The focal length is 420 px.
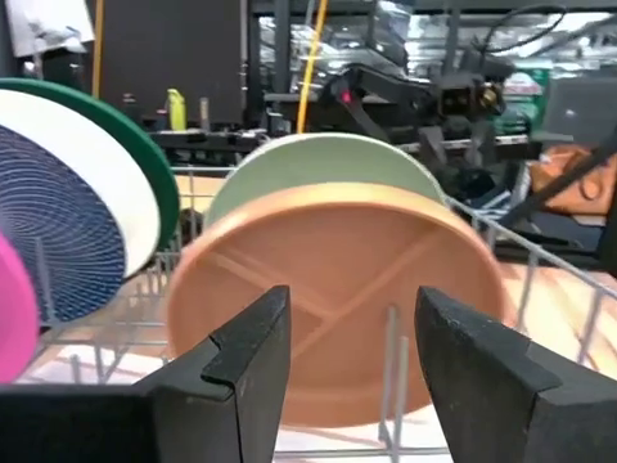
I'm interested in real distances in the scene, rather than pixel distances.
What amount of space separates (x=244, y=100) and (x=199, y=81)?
0.397 metres

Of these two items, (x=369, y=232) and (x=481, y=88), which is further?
(x=481, y=88)

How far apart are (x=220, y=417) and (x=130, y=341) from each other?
46.0 centimetres

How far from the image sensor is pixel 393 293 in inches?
9.37

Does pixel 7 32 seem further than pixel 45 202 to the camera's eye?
Yes

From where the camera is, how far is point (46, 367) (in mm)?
403

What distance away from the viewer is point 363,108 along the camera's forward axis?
832 mm

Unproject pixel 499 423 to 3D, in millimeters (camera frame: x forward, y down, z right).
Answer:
(65, 30, 30)

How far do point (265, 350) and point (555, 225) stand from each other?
0.931 m

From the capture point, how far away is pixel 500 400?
2.55 inches

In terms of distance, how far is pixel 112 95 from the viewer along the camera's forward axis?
3.478 metres

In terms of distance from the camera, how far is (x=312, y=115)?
112.9 centimetres

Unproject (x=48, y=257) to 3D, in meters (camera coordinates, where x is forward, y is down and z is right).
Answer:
(0.345, 0.022, -0.217)

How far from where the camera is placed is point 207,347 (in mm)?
72

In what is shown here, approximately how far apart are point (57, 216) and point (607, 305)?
0.678 meters

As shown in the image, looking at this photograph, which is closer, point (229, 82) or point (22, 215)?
point (22, 215)

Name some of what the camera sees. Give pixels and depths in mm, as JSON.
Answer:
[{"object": "brown plate", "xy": [337, 315], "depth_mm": 247}]

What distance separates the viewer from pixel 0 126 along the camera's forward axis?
0.277 meters
